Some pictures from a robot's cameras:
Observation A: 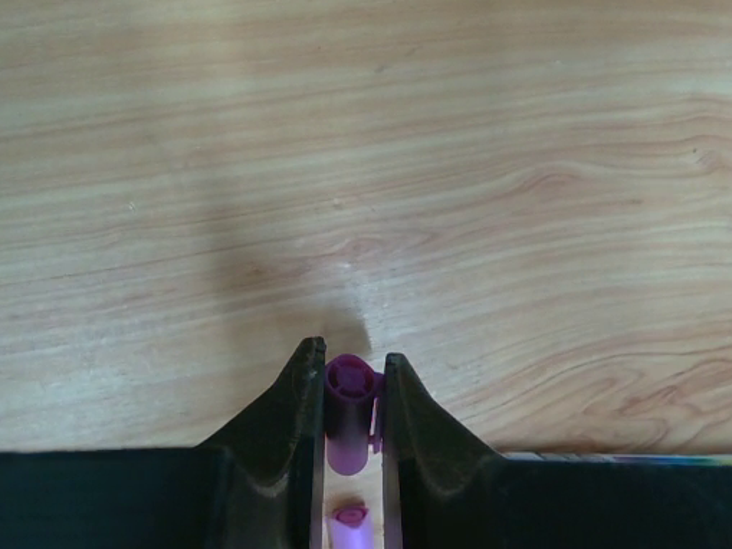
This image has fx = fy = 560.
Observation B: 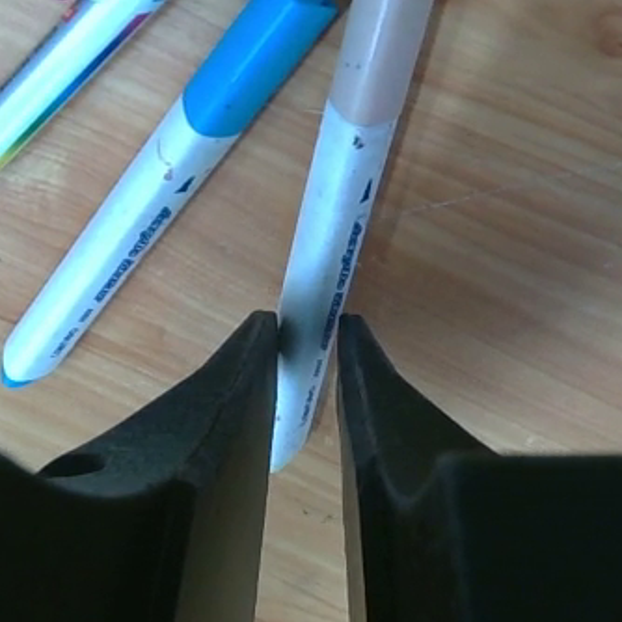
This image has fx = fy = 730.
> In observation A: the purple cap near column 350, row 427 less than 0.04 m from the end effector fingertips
Yes.
